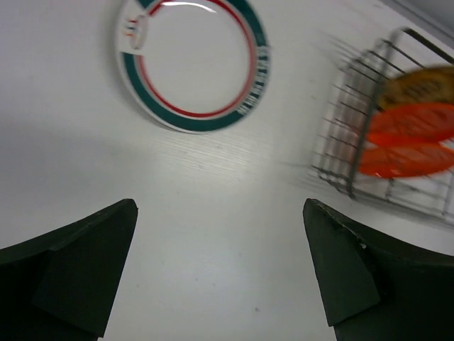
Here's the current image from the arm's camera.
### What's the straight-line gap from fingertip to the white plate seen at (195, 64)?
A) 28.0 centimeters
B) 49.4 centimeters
A

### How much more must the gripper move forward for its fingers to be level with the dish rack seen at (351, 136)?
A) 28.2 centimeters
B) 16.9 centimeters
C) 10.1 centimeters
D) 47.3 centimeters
A

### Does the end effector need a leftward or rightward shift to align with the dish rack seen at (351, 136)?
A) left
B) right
B

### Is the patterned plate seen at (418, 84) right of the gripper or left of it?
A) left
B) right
B

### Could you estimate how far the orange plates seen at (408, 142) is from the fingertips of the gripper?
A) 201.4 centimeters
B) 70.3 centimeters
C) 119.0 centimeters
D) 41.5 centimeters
D

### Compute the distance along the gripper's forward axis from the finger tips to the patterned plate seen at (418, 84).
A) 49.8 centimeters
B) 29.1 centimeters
B

